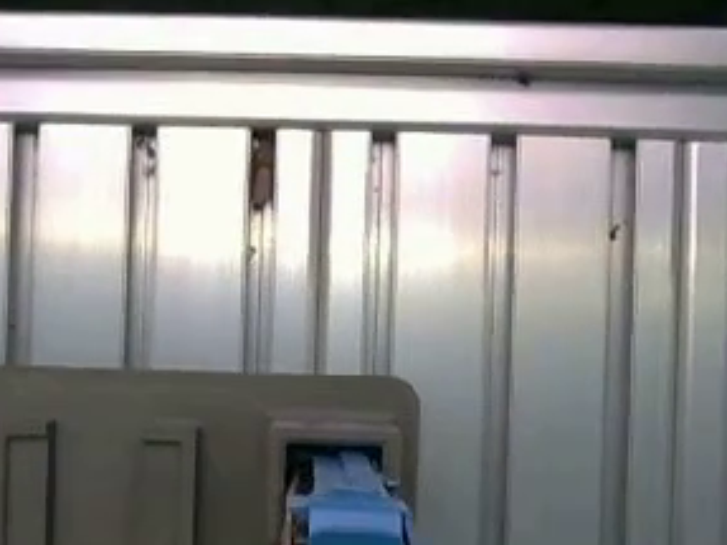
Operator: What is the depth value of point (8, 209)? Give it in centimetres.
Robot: Roughly 33.2cm.
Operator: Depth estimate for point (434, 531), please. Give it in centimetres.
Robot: Roughly 33.1cm.
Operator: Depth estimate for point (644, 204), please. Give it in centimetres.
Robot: Roughly 34.5cm.
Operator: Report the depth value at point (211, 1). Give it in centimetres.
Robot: Roughly 119.1cm.
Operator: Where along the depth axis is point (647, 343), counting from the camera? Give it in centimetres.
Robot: Roughly 34.2cm.
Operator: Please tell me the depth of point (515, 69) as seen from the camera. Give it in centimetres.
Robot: Roughly 34.6cm.
